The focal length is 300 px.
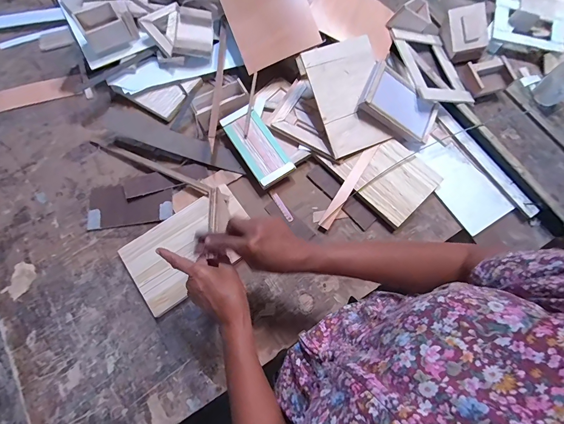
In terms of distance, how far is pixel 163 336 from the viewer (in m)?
0.53

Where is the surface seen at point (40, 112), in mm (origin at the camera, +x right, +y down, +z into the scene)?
(-542, -223, 673)

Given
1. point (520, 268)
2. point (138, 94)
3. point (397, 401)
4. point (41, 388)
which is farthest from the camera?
point (138, 94)

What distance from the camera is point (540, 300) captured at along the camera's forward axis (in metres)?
0.24

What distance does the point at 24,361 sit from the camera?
1.685 ft

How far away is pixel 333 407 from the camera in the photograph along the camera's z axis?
0.23m

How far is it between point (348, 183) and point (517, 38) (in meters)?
0.56

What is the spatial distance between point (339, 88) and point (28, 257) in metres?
0.68

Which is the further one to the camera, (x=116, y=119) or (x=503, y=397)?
(x=116, y=119)

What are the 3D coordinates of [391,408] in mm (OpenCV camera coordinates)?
(73, 131, 201)

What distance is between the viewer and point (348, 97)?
0.60m

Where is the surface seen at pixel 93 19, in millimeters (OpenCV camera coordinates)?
(-406, -414, 649)

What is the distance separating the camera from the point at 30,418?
19.16 inches

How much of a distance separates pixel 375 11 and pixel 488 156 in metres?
0.41

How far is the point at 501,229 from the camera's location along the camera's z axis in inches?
23.45

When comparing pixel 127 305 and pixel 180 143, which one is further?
pixel 180 143

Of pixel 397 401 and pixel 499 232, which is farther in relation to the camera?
pixel 499 232

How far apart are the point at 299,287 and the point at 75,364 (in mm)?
405

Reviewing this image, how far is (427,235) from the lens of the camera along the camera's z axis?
587 mm

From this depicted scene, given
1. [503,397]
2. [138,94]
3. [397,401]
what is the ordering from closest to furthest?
[503,397], [397,401], [138,94]

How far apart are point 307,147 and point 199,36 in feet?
1.19

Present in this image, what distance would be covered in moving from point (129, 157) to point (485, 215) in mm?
731

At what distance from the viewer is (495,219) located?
23.57 inches
